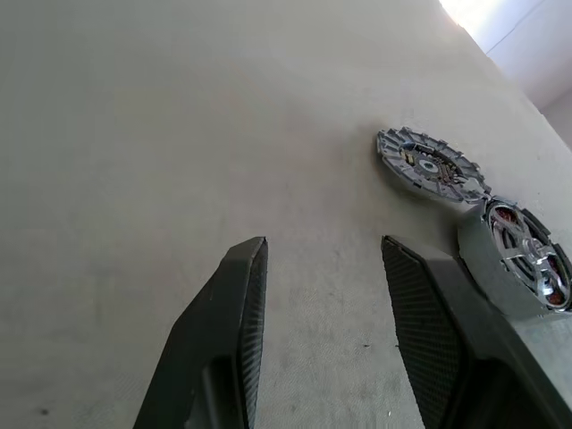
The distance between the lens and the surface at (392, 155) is 254 mm.
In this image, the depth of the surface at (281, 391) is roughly 140 mm.
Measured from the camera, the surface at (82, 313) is 122 mm away.
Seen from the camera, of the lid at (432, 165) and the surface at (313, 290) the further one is the lid at (432, 165).
